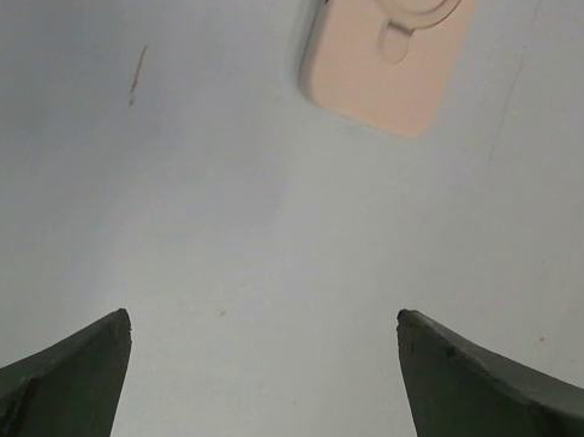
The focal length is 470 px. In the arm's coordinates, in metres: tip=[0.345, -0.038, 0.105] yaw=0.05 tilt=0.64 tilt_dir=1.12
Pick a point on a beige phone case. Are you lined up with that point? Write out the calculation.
Beige phone case: pixel (389, 30)
Going straight down, the gripper lands at: (200, 243)
Gap right in the image: about 0.092 m
Gap up in the image: about 0.099 m
Image right, in the arm's axes = (cos(yaw), sin(yaw)) = (cos(0.05), sin(0.05)) = (0.999, 0.050)
Image up, in the arm's axes = (-sin(yaw), cos(yaw)) = (-0.050, 0.999)
Move = gap right * image right + gap up * image up = 0.092 * (0.999, 0.050) + 0.099 * (-0.050, 0.999) = (0.087, 0.104) m
Target = tip + move = (0.345, -0.038) + (0.087, 0.104) = (0.432, 0.066) m
Distance to move = sqrt(0.087^2 + 0.104^2) = 0.136 m
Lined up (within 0.02 m)? 0.136 >= 0.02, so no
